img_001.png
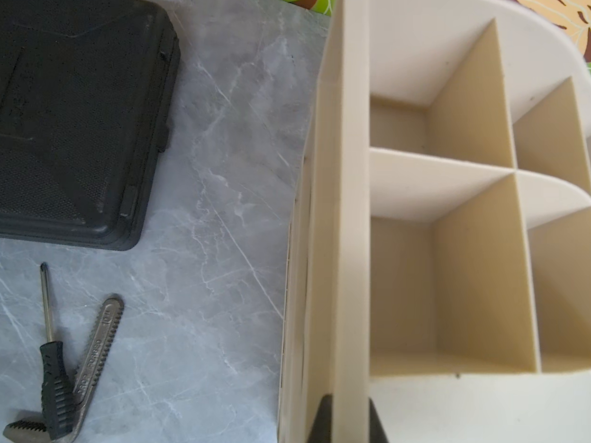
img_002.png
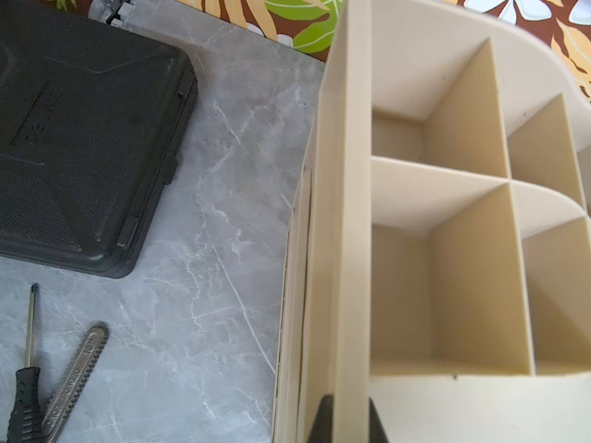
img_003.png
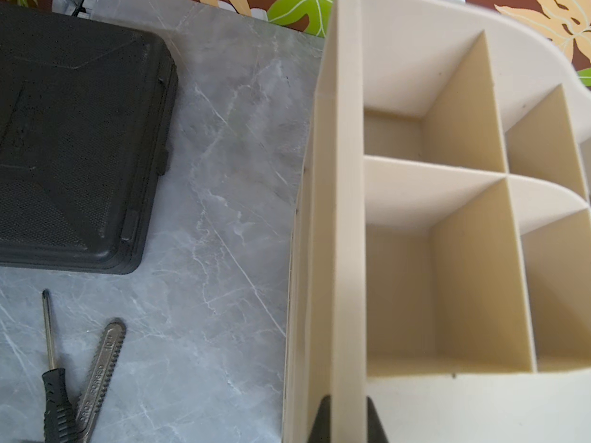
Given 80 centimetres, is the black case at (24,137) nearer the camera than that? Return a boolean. True
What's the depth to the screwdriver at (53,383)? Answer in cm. ~30.2 centimetres
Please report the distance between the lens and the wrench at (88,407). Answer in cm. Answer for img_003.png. ~30.7 centimetres
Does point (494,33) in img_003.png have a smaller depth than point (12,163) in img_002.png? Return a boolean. True
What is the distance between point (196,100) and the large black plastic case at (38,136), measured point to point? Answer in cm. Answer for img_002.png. ~16.3 centimetres
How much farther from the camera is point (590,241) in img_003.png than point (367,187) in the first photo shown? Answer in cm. 3.6 centimetres
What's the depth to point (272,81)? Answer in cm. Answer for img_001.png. ~41.7 centimetres
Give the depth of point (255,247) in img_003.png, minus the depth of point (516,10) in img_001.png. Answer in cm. 24.9 centimetres
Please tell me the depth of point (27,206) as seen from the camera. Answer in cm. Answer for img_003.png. ~30.0 centimetres
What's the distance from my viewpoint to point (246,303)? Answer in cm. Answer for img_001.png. ~34.4 centimetres
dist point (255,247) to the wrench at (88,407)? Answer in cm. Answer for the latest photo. ~19.7 centimetres
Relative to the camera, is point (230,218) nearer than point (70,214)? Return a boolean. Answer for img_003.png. False
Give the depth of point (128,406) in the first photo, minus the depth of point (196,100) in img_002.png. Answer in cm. -11.3 centimetres
